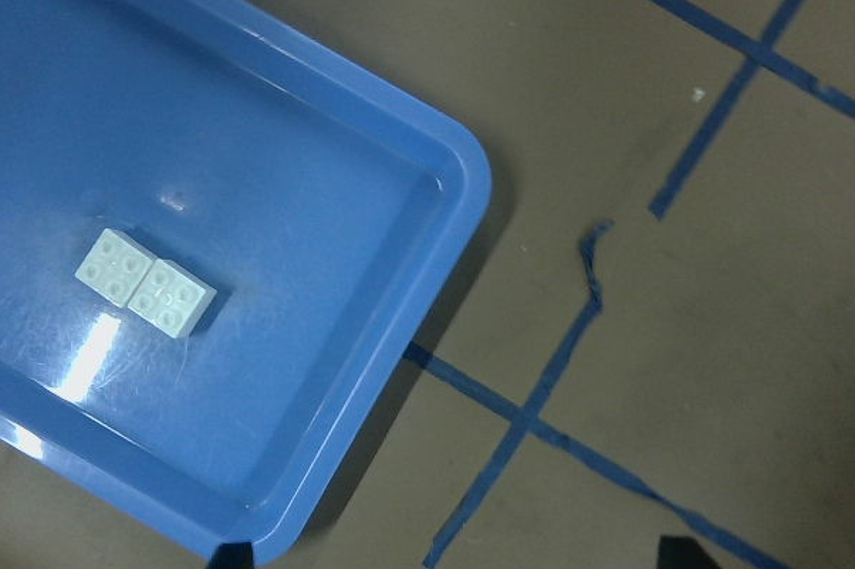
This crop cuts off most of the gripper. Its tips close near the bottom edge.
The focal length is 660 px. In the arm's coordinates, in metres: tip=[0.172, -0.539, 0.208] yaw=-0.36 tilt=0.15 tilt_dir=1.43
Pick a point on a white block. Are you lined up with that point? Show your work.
White block: at (114, 266)
Spot straight below the gripper: (439, 432)
Error right in the picture ≈ -0.173 m
Error up in the picture ≈ 0.097 m
Picture right, in the arm's axes = (cos(yaw), sin(yaw)) = (cos(-0.36), sin(-0.36)) = (0.936, -0.352)
Picture up, in the arm's axes = (-sin(yaw), cos(yaw)) = (0.352, 0.936)
Move = error right × picture right + error up × picture up = -0.173 × (0.936, -0.352) + 0.097 × (0.352, 0.936) = (-0.128, 0.152) m
Goal = tip + move = (0.172, -0.539) + (-0.128, 0.152) = (0.044, -0.387) m
Length of the move = √((-0.128)² + 0.152²) = 0.199 m
Lined up (within 0.02 m)? 0.199 ≥ 0.02, so no
